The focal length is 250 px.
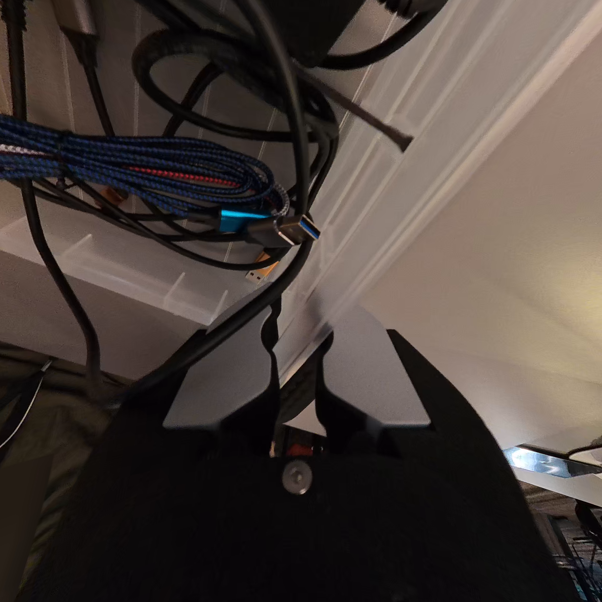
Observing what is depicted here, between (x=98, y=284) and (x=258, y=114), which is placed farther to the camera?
(x=98, y=284)

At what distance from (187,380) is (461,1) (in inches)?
5.33

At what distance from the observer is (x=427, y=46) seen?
3.25 inches

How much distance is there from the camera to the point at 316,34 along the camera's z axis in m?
0.075

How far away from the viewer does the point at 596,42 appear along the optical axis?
4.24 inches

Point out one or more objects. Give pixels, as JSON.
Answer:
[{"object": "clear bin", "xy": [374, 182]}]

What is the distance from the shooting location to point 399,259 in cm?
18.5

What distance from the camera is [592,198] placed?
14.7 cm

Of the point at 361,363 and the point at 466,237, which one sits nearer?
the point at 361,363

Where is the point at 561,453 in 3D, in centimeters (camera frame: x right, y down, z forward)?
(45.2, 26.5, 43.8)

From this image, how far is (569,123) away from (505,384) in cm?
24.5

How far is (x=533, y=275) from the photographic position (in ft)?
0.601

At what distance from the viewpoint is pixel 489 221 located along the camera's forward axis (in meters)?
0.161

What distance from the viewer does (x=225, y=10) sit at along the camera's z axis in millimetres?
110

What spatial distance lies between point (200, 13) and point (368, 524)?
18.6 cm

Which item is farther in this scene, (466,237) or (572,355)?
(572,355)

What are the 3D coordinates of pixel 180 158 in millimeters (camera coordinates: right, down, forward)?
(-56, -66, 117)

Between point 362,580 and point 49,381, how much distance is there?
48.7 cm
